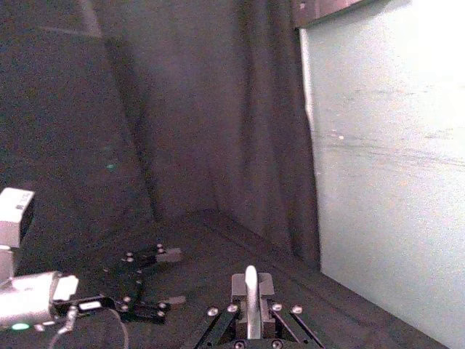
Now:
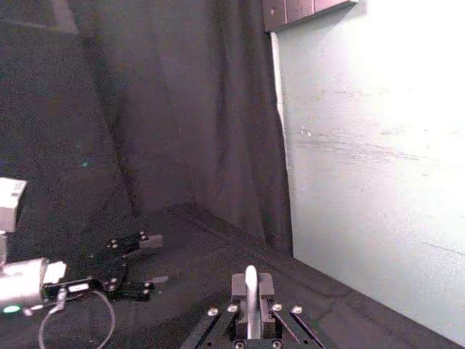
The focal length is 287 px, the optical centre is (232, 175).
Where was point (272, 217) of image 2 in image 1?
[298, 225]
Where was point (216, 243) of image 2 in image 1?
[238, 254]
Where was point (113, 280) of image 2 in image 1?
[126, 299]
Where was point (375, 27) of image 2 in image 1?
[420, 17]
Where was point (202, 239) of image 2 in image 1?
[224, 248]
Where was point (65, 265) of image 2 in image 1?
[77, 280]
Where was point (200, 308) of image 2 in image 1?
hidden
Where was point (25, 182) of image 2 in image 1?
[32, 193]
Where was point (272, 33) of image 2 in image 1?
[302, 29]
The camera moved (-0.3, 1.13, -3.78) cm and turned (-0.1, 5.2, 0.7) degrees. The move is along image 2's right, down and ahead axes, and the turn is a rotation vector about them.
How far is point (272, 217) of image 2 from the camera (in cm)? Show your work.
Same point in image 1: (298, 225)
Lens distortion: small
With the camera's turn undone = (298, 225) rotated by (0.1, -5.2, -0.7) degrees = (272, 223)
Disparity in y = 223 − 217 = 6 px, too small to triangulate
Estimated depth ≈ 91.8 cm
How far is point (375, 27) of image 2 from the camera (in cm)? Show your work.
Same point in image 1: (420, 17)
Lens distortion: small
With the camera's turn undone = (420, 17) rotated by (0.1, -5.2, -0.7) degrees = (383, 23)
Disparity in x = 383 − 375 = 8 px, too small to triangulate
Estimated depth ≈ 59.3 cm
